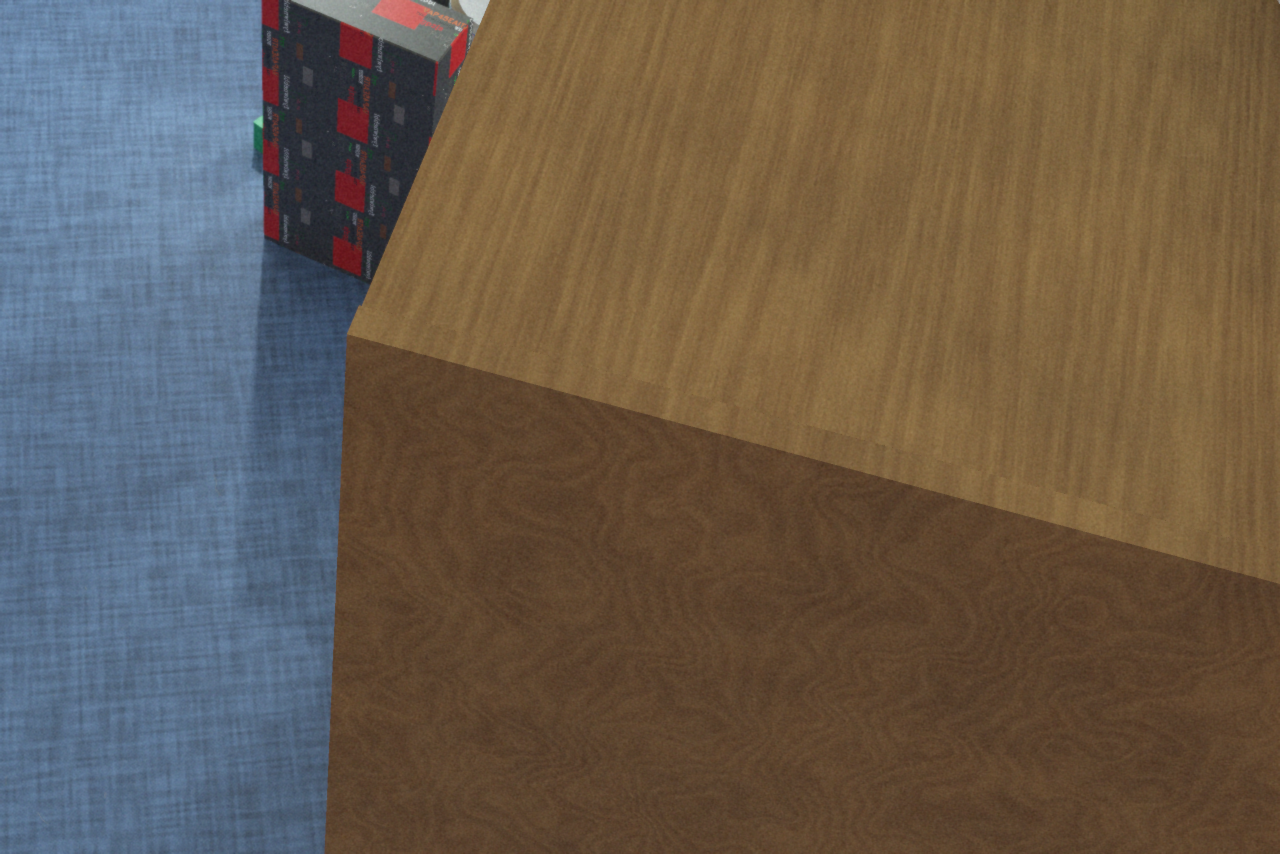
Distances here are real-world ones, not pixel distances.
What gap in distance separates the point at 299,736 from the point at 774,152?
52.1cm

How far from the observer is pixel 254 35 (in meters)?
1.179

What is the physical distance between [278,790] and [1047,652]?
52.1 centimetres

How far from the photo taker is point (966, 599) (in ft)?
1.433

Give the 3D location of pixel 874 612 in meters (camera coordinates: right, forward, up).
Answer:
(0.056, 0.449, -0.044)

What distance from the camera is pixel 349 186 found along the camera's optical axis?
3.334 feet

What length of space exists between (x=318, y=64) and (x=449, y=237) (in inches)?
21.92

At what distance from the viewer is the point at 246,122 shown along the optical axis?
3.717 feet

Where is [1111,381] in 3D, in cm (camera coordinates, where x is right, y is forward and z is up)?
(10.9, 43.6, 1.0)

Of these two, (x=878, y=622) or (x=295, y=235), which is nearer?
(x=878, y=622)

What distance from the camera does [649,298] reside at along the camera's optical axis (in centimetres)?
43.0

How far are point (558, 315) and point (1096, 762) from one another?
181 mm

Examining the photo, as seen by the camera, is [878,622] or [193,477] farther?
[193,477]

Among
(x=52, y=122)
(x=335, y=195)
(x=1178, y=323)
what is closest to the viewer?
(x=1178, y=323)

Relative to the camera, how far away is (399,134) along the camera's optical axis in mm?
971

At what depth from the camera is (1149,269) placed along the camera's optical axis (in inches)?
18.12

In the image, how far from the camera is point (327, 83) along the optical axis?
3.167ft
